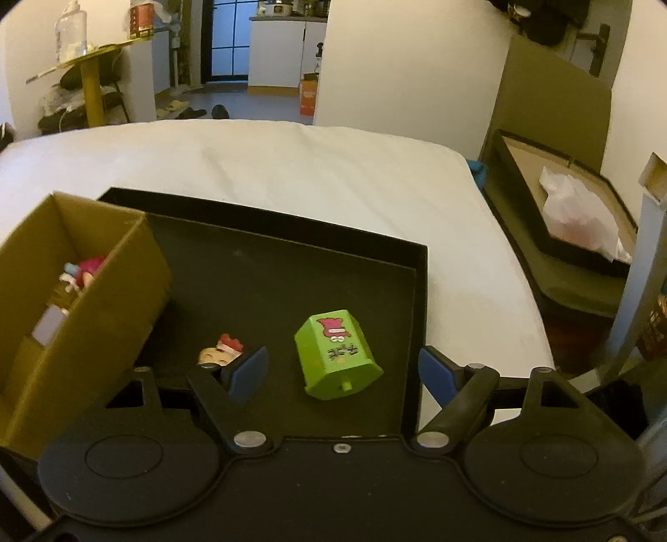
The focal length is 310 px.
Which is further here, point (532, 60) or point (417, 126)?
point (417, 126)

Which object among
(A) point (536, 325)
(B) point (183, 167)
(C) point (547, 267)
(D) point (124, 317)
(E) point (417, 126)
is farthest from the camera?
(E) point (417, 126)

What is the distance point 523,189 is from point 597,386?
396 mm

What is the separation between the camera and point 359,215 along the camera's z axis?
38.4 centimetres

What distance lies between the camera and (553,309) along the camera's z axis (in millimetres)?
367

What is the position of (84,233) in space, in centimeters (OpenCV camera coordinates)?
(-24.6, -3.9, 21.6)

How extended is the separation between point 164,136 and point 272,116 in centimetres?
158.4

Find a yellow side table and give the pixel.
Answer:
(89,75)

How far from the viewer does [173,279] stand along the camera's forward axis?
270 mm

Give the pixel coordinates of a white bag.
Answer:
[579,212]

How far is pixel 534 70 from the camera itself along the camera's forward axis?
1.691ft

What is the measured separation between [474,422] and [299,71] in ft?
9.002

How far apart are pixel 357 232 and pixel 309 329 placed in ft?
0.409

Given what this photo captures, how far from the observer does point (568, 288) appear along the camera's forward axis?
0.374m

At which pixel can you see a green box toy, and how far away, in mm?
(337, 354), 195 mm

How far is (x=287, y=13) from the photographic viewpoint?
1.821 m

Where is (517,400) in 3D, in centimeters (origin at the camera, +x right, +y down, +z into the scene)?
(5.3, 3.8, 7.9)

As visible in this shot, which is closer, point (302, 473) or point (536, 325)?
point (302, 473)

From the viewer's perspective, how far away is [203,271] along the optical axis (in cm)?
28.2

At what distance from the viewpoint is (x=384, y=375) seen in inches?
9.28
